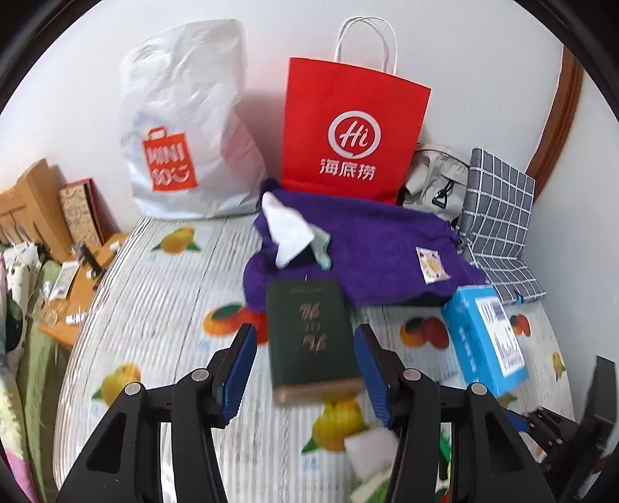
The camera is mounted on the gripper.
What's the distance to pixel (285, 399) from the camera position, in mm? Roughly 169 mm.
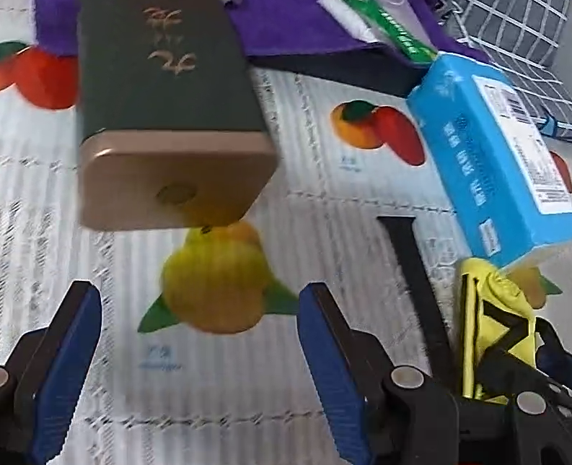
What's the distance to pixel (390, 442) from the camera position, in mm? Roughly 73 mm.
